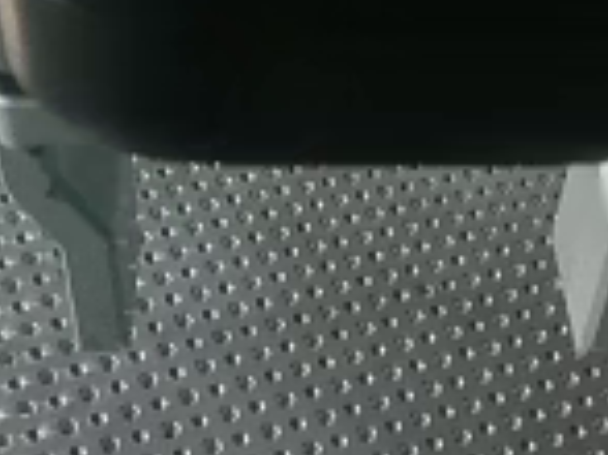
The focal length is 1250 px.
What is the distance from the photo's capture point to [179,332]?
587mm

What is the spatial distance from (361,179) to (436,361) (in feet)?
0.417

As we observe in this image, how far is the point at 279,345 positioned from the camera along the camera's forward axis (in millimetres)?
593

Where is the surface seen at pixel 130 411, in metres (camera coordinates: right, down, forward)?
(-0.077, 0.081, 0.549)

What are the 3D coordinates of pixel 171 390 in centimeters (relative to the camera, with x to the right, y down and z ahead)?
(-6.0, 7.4, 56.2)

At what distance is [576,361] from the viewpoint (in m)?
0.624

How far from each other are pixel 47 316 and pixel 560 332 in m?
0.254

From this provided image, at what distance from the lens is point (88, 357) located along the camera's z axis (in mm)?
565

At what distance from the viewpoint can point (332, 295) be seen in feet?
2.043

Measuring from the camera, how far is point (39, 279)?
1.945 feet

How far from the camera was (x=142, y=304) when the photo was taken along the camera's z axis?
593 millimetres

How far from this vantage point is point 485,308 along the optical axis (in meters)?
0.638

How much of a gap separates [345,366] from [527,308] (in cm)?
11.0

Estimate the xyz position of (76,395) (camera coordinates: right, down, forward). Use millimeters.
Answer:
(-101, 74, 551)

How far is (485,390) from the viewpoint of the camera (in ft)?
1.966
